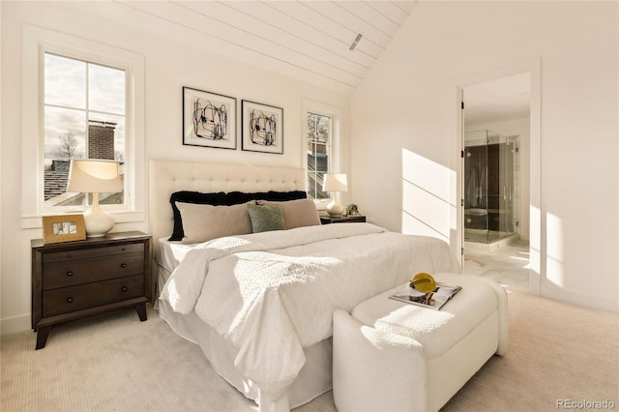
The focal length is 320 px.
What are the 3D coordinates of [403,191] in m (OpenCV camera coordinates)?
(1.25, -0.19, 4.25)

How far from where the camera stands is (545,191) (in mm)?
3070

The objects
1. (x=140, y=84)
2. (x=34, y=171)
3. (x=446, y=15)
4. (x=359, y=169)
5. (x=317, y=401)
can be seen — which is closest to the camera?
(x=317, y=401)

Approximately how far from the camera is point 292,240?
227cm

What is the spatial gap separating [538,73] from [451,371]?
305 cm

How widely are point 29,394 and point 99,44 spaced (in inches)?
101

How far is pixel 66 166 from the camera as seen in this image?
8.63 feet

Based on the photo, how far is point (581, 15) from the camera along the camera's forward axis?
2.85m

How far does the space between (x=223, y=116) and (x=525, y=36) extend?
3160mm

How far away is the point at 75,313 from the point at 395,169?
3715 mm

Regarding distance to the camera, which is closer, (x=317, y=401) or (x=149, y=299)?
(x=317, y=401)

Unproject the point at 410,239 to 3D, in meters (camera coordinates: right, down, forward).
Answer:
(0.76, 0.25, 2.42)

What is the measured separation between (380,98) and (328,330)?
3731 millimetres

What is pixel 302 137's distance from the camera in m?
4.24

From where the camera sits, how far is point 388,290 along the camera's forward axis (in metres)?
1.89

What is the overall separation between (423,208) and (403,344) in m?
3.03

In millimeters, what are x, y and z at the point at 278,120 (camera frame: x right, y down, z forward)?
(-388, -1057, 3959)

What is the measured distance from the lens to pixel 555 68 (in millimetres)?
2994

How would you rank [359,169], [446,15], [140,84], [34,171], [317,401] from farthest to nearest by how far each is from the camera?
[359,169]
[446,15]
[140,84]
[34,171]
[317,401]

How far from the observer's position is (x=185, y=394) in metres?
1.65

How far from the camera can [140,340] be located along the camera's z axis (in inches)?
88.4

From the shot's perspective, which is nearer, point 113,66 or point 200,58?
point 113,66
